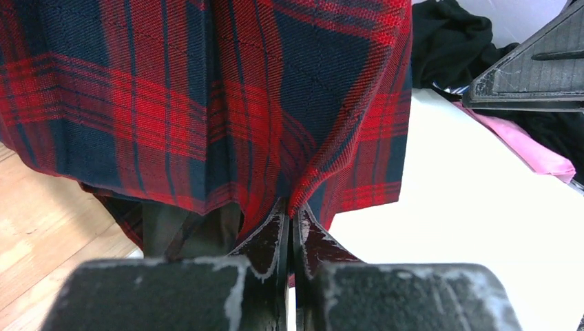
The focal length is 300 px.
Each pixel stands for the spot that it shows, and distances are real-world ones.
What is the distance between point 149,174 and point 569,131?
588 mm

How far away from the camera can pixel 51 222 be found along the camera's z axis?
0.36 meters

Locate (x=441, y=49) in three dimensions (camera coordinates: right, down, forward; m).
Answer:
(0.231, -0.187, 0.472)

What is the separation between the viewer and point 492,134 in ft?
1.65

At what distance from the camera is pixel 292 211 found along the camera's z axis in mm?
121

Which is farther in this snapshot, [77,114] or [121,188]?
[121,188]

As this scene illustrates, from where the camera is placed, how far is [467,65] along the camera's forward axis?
18.29 inches

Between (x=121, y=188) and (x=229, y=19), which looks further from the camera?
(x=121, y=188)

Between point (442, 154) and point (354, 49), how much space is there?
0.42m

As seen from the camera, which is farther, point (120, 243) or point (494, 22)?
point (494, 22)

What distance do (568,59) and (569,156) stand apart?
1.370 feet

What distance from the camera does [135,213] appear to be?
32.7cm

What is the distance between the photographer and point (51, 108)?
0.16 meters

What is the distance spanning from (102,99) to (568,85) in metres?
0.26

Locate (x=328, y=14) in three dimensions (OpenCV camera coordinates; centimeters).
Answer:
(1.1, -5.5, 10.7)

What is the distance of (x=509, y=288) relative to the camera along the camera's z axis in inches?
15.00

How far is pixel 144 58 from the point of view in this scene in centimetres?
14.4

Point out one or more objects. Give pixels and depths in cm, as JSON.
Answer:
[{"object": "plaid garment", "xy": [206, 103], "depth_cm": 15.7}]
